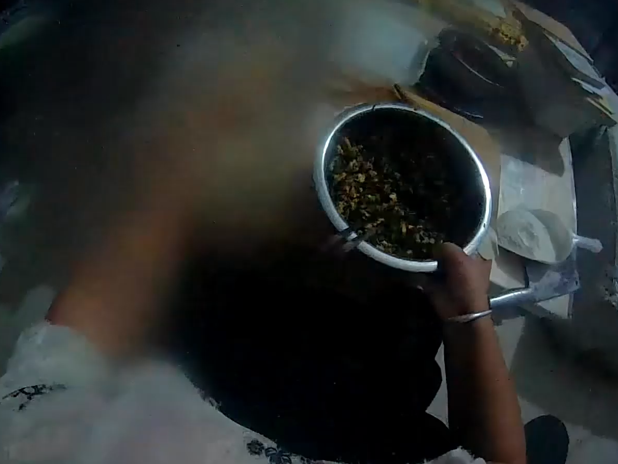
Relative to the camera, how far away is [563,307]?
479 millimetres

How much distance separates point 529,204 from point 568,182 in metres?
0.206

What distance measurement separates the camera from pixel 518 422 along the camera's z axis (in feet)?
0.855

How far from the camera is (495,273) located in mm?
480

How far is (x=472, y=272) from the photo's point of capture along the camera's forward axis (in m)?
0.454

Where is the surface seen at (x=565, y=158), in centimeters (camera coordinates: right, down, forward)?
(66.4, -21.7, 62.3)

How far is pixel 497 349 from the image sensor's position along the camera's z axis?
296 millimetres

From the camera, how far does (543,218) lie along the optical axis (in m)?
0.511

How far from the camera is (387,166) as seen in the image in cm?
48.0

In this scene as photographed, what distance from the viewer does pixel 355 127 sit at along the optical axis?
49.5cm

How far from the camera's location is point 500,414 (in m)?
0.260

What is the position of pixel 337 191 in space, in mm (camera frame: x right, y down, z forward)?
(36, -51, 407)

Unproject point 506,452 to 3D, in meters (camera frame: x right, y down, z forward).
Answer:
(0.221, 0.241, 0.242)
